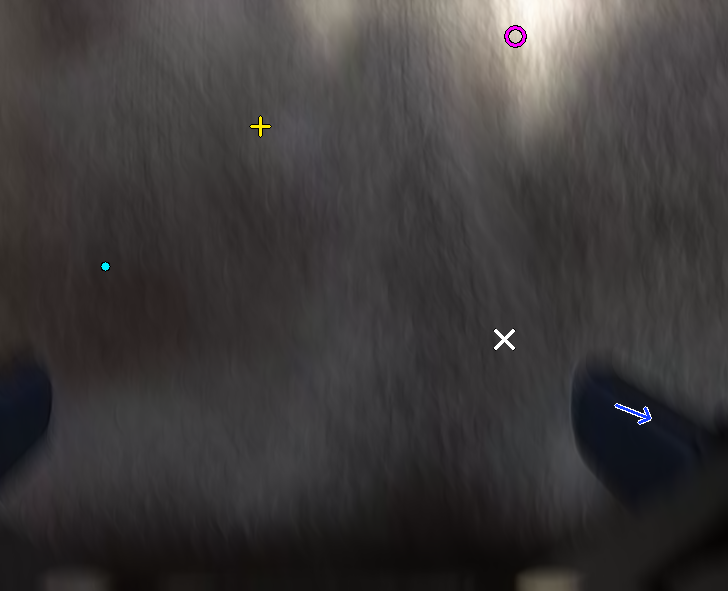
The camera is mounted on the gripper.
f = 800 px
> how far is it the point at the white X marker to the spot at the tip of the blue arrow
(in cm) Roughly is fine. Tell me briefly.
About 7cm, straight-line.
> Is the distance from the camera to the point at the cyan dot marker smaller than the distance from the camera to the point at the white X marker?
No.
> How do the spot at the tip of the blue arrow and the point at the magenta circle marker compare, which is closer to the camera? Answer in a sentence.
The spot at the tip of the blue arrow sits closer.
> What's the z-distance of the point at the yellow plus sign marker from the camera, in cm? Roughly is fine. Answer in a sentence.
I'd say 20cm.
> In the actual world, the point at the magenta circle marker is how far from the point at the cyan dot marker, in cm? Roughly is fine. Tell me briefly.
Around 12cm, point to point.
